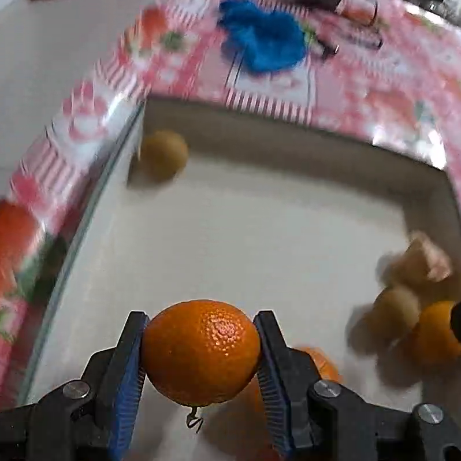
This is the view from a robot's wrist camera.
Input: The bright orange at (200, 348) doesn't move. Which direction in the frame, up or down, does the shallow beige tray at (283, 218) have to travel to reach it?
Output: Down
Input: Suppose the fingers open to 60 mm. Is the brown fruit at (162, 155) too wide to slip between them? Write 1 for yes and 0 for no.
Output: 0
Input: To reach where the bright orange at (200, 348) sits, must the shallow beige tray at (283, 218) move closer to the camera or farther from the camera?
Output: Closer
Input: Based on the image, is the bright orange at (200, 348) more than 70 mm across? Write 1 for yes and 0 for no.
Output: 0
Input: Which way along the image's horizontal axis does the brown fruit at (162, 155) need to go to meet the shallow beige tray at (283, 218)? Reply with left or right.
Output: Right
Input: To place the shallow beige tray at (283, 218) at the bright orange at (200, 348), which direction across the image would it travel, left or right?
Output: Left
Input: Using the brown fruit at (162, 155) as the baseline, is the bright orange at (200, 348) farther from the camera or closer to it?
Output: Closer
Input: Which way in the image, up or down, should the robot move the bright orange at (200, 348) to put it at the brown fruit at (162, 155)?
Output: Up
